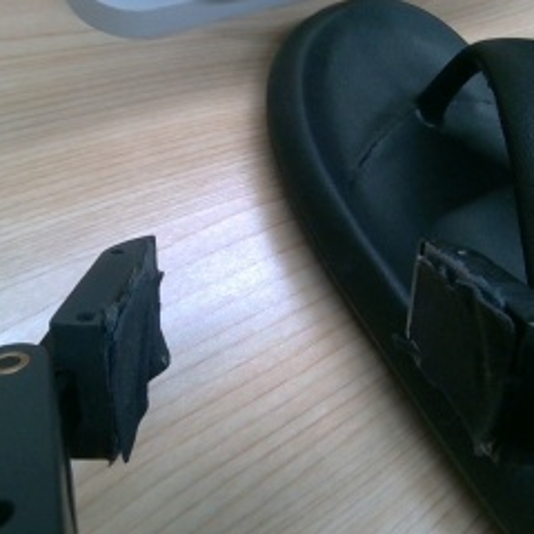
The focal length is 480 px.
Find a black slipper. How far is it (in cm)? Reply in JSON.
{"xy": [448, 172], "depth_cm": 17.5}
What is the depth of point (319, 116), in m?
0.163
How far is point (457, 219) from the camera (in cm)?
16.8
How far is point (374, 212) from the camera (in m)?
0.157
